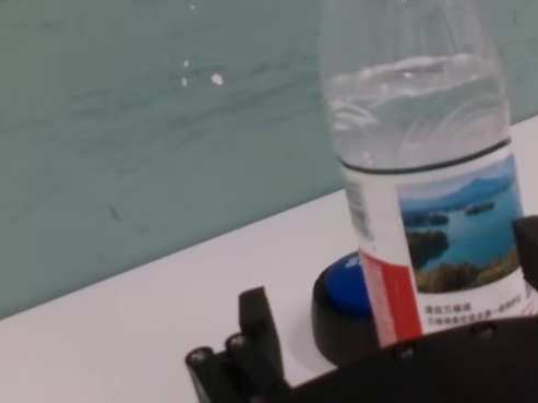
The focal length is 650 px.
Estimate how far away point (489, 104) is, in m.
0.213
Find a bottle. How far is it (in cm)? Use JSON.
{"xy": [415, 89], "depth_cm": 21.1}
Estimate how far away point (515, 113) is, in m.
0.636
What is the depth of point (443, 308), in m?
0.229
